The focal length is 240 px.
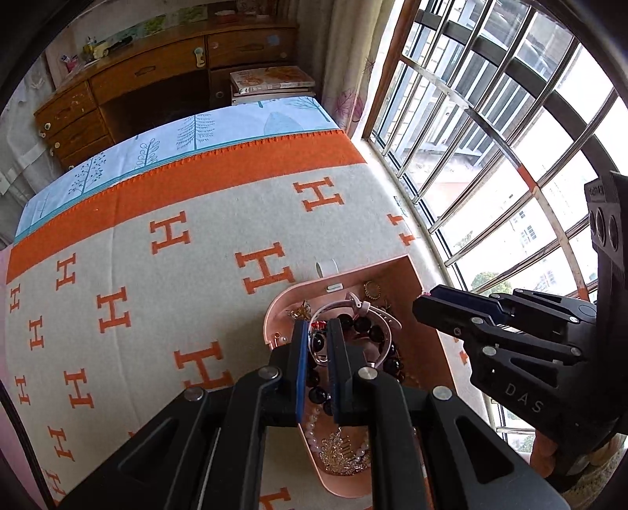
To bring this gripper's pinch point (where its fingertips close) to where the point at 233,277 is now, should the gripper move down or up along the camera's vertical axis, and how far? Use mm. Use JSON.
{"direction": "up", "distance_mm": 24}

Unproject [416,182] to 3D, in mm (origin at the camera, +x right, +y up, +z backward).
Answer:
(365, 295, -761)

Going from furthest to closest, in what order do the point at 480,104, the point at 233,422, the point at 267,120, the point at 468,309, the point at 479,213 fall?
1. the point at 479,213
2. the point at 480,104
3. the point at 267,120
4. the point at 468,309
5. the point at 233,422

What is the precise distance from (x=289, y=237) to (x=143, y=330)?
17.7 centimetres

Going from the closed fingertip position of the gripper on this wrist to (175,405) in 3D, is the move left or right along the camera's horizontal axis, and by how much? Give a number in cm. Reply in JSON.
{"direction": "left", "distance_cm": 4.3}

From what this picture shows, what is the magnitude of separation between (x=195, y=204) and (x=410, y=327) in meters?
0.260

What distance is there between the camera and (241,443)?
4.8 cm

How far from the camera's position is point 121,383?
0.159 meters

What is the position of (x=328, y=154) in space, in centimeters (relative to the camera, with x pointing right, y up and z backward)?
(2.1, 15.2, -30.4)

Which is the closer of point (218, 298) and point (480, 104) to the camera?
point (218, 298)

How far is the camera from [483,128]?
1.277 ft

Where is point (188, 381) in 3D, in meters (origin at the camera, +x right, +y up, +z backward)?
(-0.110, -0.102, -0.176)

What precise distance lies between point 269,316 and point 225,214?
13.7 cm

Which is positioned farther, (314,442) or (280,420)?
(314,442)

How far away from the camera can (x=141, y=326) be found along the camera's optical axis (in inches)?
7.35

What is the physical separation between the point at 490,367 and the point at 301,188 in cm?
25.3

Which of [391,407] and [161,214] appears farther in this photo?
[161,214]

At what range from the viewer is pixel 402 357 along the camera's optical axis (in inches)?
8.13

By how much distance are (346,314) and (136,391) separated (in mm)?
215

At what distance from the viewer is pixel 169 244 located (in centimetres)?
22.4

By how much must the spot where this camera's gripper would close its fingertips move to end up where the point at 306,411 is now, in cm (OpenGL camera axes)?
(-0.5, -8.6, -4.5)

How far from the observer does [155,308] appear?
0.196 metres

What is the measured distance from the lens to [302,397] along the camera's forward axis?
0.243 ft

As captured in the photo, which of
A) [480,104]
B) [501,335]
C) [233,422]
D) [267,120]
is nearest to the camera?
[233,422]

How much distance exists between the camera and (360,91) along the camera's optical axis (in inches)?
19.83

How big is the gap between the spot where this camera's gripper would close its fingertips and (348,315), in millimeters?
80

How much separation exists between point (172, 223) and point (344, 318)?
0.207m
